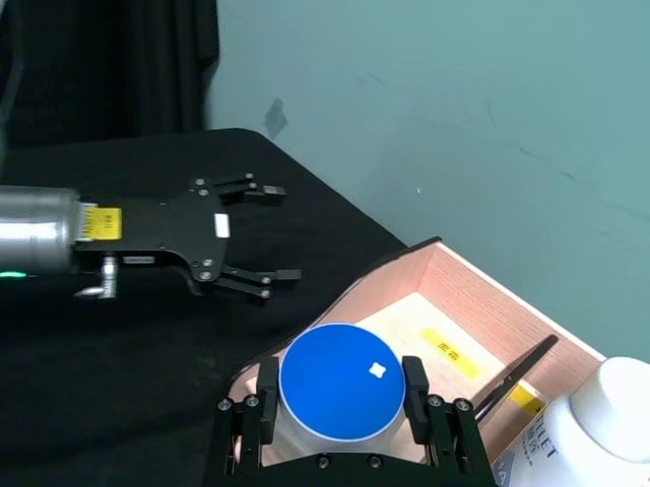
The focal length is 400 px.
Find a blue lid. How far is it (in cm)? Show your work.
Location: (341, 377)
Edge pixels: (279, 382), (404, 382)
Size in the image = 404 − 279 = 125 px
True size ≈ 4.6 cm
Distance from the camera = focal length × true size / size in the image = 400 × 4.6 / 125 = 14.7 cm
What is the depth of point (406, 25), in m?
0.47
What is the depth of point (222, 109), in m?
0.89
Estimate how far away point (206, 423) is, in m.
0.31
